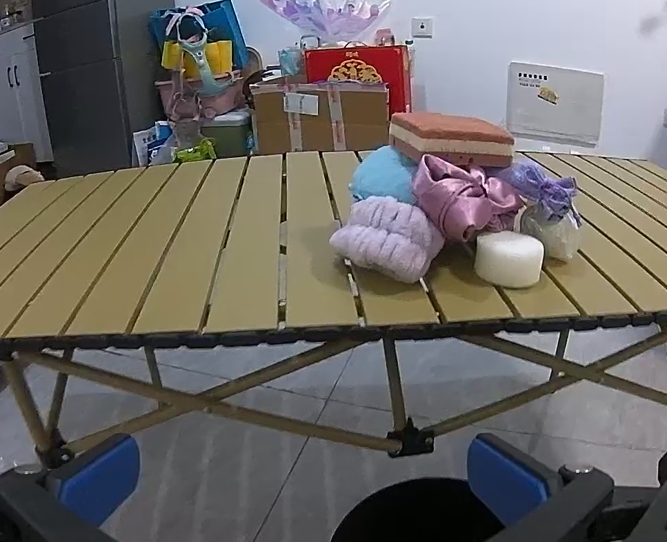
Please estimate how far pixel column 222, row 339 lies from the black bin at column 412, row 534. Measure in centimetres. Approximately 35.1 cm
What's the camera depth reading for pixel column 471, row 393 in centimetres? Approximately 104.8 cm
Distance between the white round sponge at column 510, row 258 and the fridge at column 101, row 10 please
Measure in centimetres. Approximately 221.5 cm
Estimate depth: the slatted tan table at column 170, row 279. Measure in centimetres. Approximately 45.4 cm
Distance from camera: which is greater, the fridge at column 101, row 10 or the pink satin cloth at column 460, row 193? The fridge
